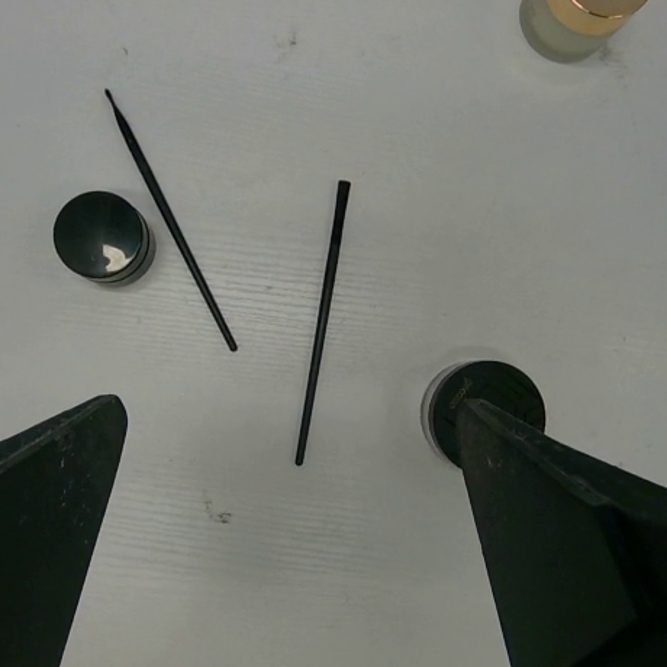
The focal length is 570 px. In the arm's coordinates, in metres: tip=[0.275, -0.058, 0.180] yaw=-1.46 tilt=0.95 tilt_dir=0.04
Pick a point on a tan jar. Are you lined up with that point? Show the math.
Tan jar: pixel (586, 16)
Where the gripper would land if lowered vertically: (273, 393)
Gap right in the picture: about 0.161 m
Gap up in the picture: about 0.199 m
Picture right, in the arm's axes = (cos(yaw), sin(yaw)) = (cos(-1.46), sin(-1.46)) = (0.111, -0.994)
Picture up, in the arm's axes = (-sin(yaw), cos(yaw)) = (0.994, 0.111)
Move = gap right * picture right + gap up * picture up = 0.161 * (0.111, -0.994) + 0.199 * (0.994, 0.111) = (0.216, -0.138) m
Target = tip + move = (0.275, -0.058) + (0.216, -0.138) = (0.491, -0.196) m
Distance to move = sqrt(0.216^2 + (-0.138)^2) = 0.256 m
Lined up (within 0.02 m)? 0.256 >= 0.02, so no
